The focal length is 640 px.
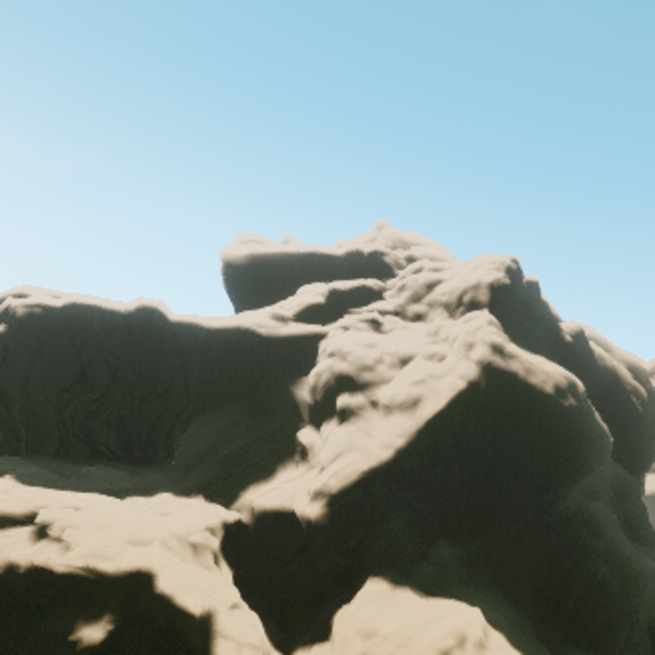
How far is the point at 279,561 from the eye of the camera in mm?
34740

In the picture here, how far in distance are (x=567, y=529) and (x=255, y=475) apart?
20.7 metres

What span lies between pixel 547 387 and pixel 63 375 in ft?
111

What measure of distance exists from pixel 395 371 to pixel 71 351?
75.3 feet

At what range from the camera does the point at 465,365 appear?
4239 centimetres

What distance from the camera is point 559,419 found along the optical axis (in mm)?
41414

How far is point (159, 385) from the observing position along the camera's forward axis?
162ft

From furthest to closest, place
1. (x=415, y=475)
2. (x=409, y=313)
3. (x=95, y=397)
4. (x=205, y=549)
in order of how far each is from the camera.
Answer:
(x=409, y=313), (x=95, y=397), (x=415, y=475), (x=205, y=549)

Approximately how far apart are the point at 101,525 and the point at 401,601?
14.3 meters

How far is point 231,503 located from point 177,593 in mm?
12472

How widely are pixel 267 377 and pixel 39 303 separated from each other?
17313 mm

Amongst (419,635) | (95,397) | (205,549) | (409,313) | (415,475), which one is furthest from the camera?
(409,313)

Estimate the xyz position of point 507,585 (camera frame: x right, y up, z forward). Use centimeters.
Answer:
(1064, -1530, 3564)

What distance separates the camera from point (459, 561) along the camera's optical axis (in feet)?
114

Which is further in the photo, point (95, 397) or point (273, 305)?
point (273, 305)

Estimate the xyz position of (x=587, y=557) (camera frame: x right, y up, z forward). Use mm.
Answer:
(16460, -14650, 37726)

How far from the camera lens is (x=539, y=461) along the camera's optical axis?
129ft

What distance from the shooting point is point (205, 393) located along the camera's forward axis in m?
48.8

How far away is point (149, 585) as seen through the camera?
85.6 ft

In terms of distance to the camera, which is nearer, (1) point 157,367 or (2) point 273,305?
(1) point 157,367

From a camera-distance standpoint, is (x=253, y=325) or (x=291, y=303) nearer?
(x=253, y=325)

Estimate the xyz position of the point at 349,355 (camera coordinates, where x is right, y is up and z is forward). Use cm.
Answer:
(179, -221, 4602)

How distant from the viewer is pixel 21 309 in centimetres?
4916
